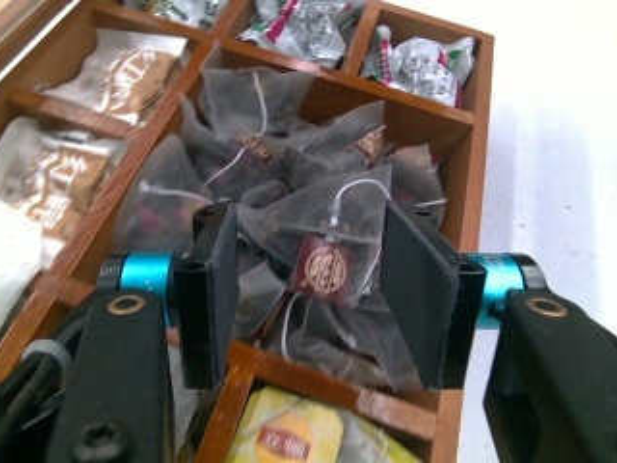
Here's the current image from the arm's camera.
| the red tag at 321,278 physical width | 1.9 cm |
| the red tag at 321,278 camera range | 14.3 cm |
